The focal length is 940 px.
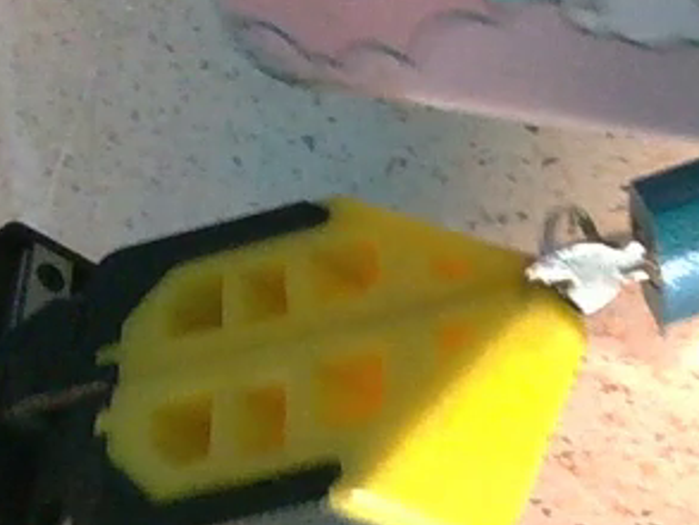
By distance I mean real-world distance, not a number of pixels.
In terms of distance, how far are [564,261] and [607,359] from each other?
3.52 inches

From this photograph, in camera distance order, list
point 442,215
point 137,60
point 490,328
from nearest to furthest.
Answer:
point 490,328 < point 442,215 < point 137,60

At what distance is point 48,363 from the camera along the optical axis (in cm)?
14.5

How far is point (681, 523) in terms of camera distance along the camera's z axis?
0.202 m

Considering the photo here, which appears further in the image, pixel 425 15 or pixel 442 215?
pixel 442 215

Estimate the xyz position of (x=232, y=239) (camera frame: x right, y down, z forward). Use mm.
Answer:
(-18, -3, 145)

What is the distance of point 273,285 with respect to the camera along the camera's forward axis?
0.140 meters

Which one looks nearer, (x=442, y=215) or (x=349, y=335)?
(x=349, y=335)

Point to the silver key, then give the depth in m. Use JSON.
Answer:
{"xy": [595, 278], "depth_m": 0.121}

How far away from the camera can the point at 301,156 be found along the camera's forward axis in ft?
0.787

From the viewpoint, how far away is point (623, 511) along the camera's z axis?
21.2cm

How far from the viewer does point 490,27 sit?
10.9 cm

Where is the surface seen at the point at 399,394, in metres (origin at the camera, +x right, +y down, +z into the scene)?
(0.006, 0.017, 0.117)

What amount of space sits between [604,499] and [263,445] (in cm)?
12.1

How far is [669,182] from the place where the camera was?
119 mm

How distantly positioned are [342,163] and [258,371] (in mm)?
113

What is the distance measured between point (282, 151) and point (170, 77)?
43 mm

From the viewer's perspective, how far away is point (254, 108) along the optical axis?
246 mm
